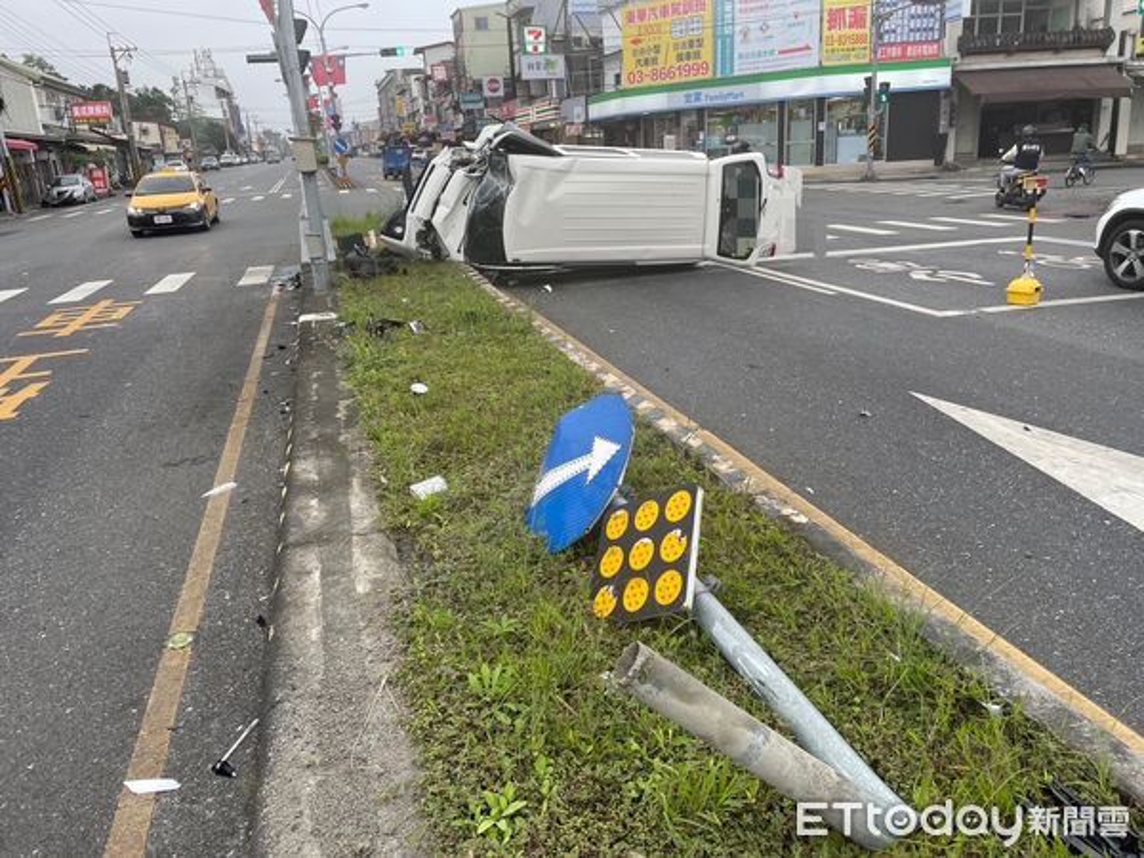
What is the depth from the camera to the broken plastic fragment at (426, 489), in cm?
461.7
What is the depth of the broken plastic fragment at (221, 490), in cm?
522.7
